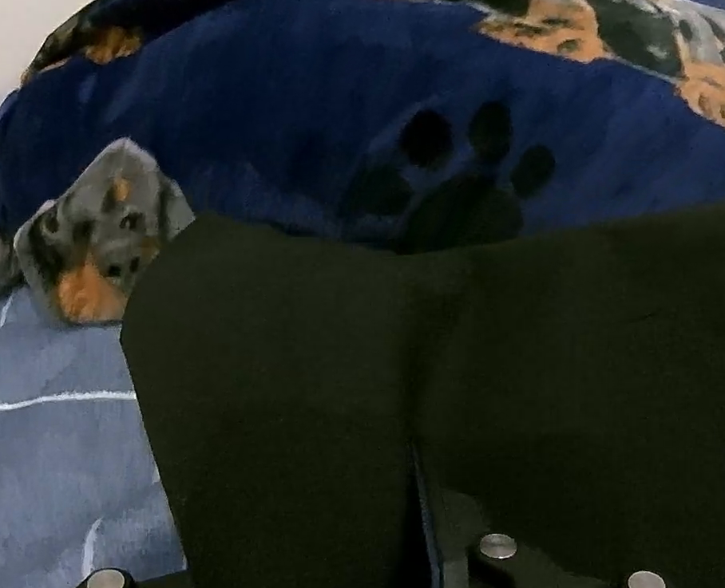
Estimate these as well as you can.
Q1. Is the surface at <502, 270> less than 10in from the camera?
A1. Yes.

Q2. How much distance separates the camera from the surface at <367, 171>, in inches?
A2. Approximately 7in.

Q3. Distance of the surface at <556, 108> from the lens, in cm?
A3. Approximately 19cm.

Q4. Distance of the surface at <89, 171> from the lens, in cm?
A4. Approximately 20cm.

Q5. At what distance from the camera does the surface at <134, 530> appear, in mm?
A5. Approximately 134mm.

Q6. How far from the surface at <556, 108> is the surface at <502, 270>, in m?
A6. Approximately 0.08m.

